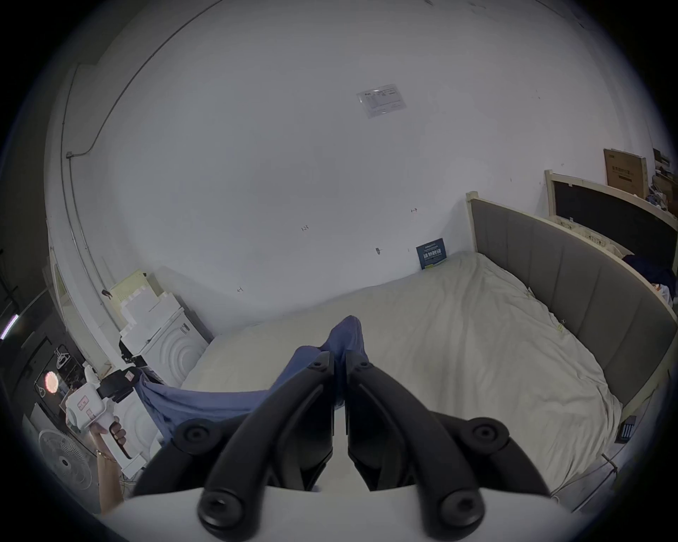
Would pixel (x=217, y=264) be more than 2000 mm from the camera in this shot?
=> no
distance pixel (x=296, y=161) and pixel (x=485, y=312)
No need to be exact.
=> approximately 1129 mm
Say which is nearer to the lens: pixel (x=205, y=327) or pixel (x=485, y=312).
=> pixel (x=485, y=312)
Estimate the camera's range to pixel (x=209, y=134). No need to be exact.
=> approximately 874 mm
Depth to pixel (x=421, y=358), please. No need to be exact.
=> approximately 602 mm
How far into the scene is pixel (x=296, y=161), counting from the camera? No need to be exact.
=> approximately 959 mm
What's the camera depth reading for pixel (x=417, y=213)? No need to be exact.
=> approximately 1041 mm
